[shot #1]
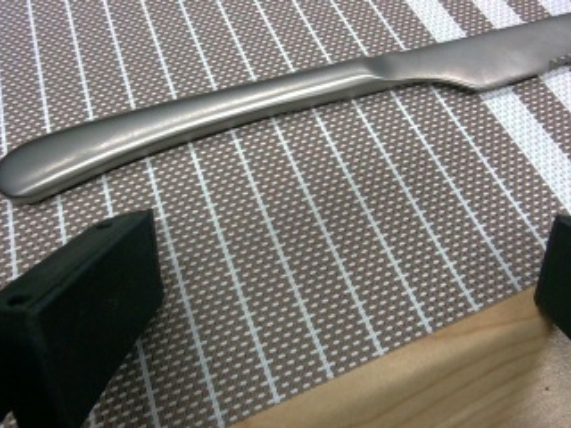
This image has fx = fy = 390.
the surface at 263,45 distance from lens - 13 centimetres.
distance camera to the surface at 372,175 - 11 centimetres.
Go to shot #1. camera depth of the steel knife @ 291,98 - 12 centimetres.
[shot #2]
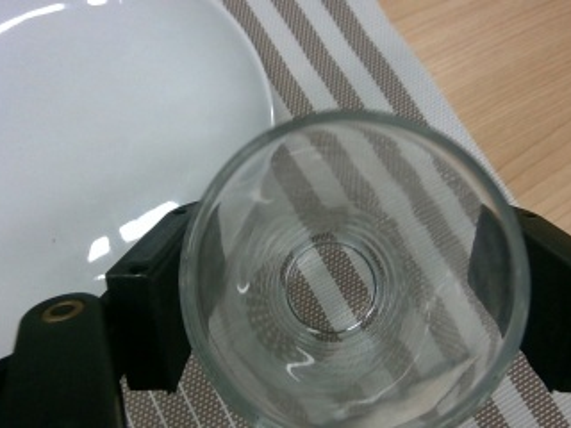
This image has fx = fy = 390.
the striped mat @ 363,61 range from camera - 20 centimetres.
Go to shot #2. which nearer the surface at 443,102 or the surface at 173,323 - The surface at 173,323.
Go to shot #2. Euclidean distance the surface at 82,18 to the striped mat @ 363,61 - 15 centimetres.
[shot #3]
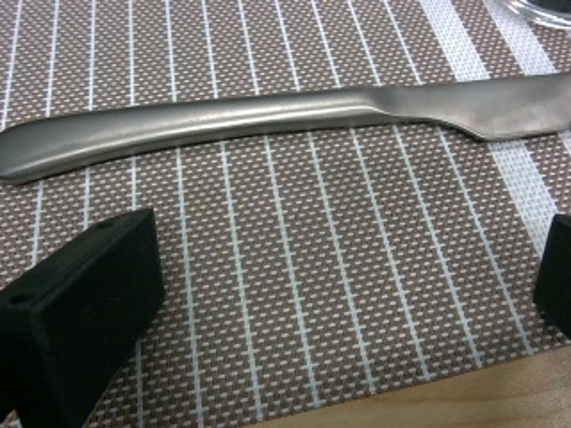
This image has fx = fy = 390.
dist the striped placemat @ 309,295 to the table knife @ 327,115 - 5 centimetres.
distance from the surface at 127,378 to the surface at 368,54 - 12 centimetres.
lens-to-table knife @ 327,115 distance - 11 centimetres.
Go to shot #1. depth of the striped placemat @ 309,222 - 10 centimetres.
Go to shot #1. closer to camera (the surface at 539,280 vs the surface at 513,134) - The surface at 539,280.
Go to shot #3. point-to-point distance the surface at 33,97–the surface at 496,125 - 14 centimetres.
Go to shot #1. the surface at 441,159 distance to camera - 11 centimetres.
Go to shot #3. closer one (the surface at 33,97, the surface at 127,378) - The surface at 127,378.
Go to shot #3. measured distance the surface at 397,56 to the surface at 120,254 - 10 centimetres.
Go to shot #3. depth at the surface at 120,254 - 7 centimetres.
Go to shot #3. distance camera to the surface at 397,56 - 13 centimetres.
